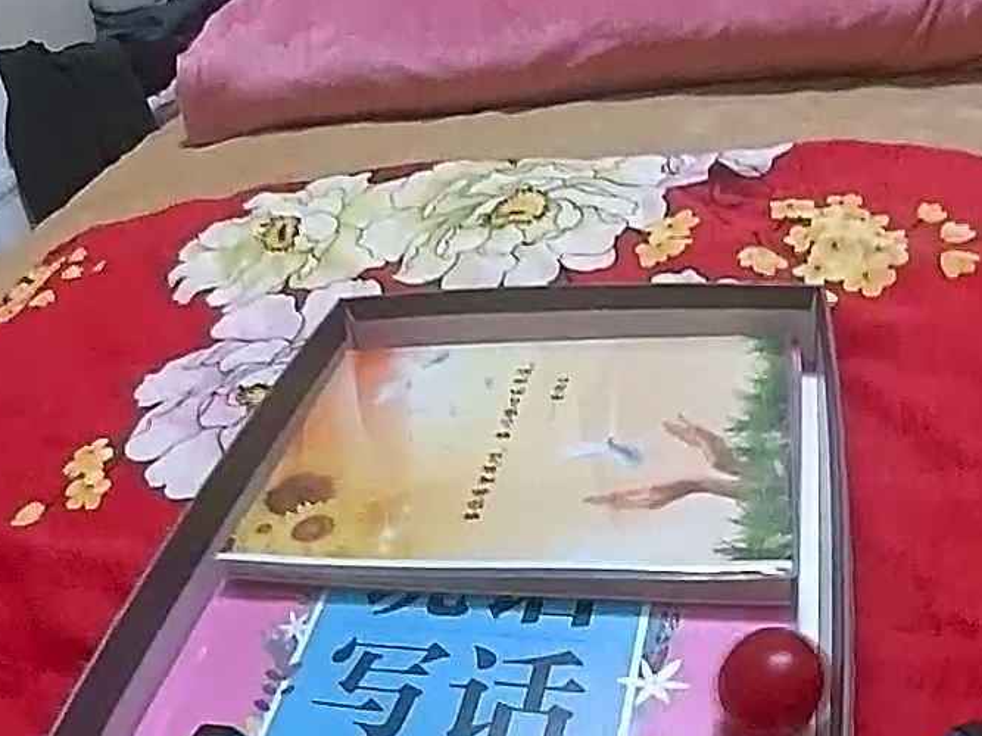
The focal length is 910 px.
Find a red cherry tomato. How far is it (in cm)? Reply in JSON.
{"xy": [773, 677], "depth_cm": 23.1}
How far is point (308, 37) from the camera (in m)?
0.731
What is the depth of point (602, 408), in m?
0.355
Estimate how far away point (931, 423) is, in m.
0.324
